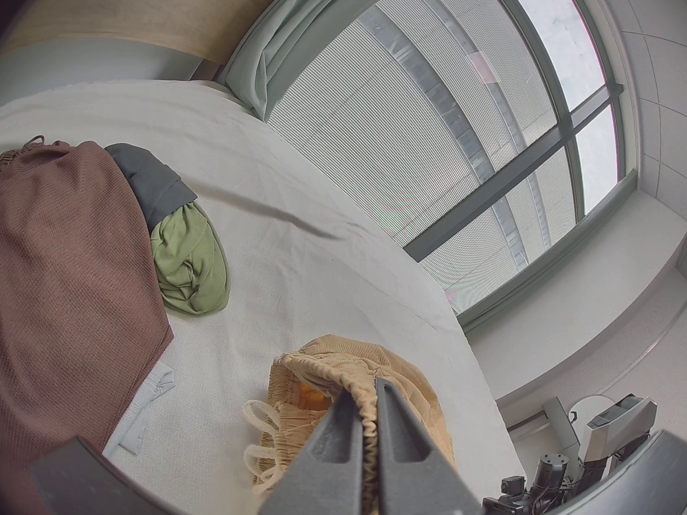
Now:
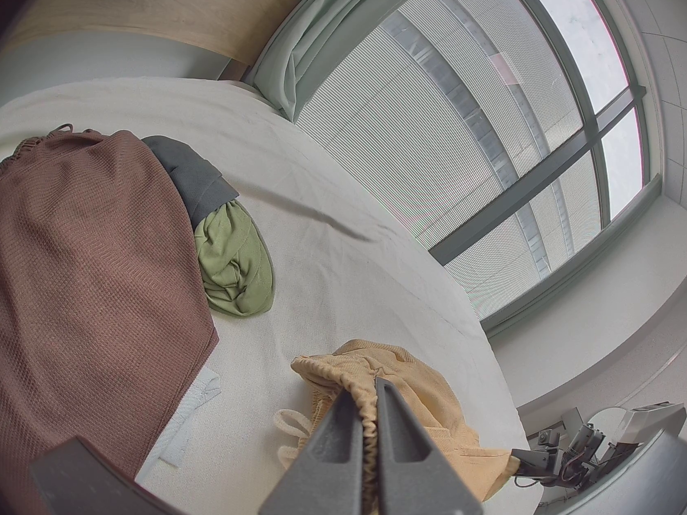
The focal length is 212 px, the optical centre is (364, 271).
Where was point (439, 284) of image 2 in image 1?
[412, 280]
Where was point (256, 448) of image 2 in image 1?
[209, 439]
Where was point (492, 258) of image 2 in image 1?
[466, 254]
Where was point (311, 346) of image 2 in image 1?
[266, 343]
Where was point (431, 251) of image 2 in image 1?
[405, 247]
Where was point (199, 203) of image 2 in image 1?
[155, 207]
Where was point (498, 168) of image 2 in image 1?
[476, 165]
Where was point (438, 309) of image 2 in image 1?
[409, 305]
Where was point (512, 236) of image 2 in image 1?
[490, 231]
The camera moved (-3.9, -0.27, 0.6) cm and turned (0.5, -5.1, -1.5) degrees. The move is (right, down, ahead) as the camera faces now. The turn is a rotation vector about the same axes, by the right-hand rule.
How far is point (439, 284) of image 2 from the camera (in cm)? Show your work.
In image 1: (412, 280)
Lens distortion: small
With the camera's turn undone = (412, 280) rotated by (-0.5, 5.1, 1.5) degrees = (432, 284)
Disparity in x = 432 - 439 = -7 px, too small to triangulate
Depth ≈ 103.5 cm
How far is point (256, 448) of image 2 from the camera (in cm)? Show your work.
In image 1: (209, 439)
Lens distortion: too large to triangulate
Depth ≈ 13.7 cm
